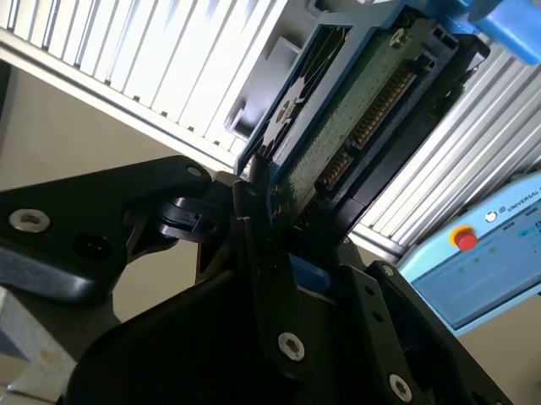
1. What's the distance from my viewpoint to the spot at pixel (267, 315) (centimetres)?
Depth: 7 centimetres.
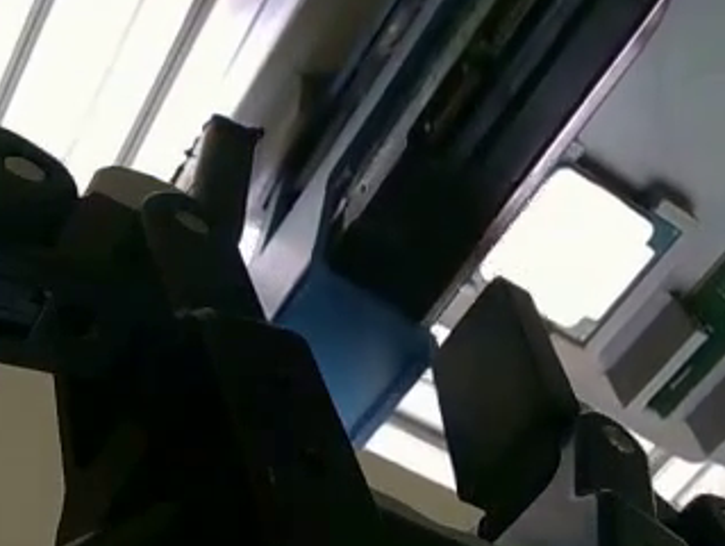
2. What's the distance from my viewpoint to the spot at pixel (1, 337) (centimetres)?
Depth: 9 centimetres.
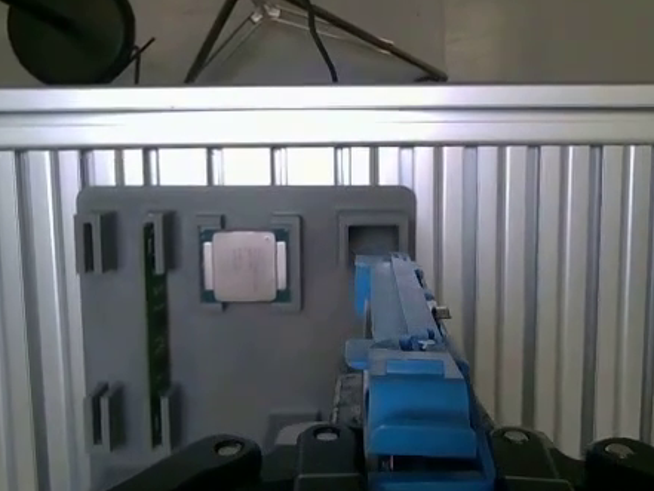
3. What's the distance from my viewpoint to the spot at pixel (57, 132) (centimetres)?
Depth: 36 centimetres.
